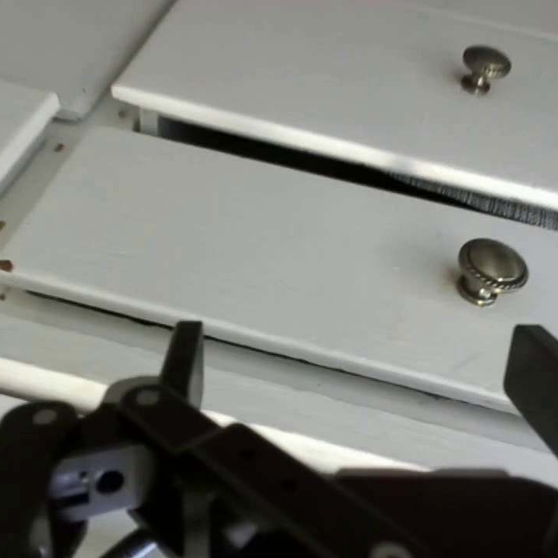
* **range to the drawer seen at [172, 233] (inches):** 9.9
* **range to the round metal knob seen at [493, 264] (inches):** 9.6
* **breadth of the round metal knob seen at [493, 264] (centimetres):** 2.8
